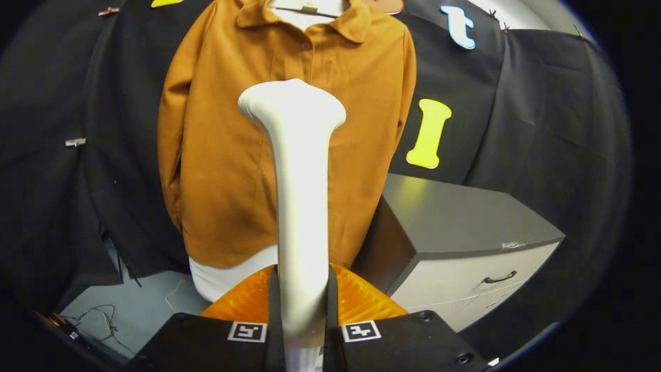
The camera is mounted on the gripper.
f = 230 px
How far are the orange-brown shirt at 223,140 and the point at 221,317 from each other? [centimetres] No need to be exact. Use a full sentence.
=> Taking depth into account, the orange-brown shirt at 223,140 and the point at 221,317 are 32 centimetres apart.
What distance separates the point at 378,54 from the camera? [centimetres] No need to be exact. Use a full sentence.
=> The photo places the point at 378,54 at a depth of 33 centimetres.
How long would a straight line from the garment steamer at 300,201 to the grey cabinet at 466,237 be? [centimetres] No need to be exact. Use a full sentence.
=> The distance separating the garment steamer at 300,201 and the grey cabinet at 466,237 is roughly 30 centimetres.
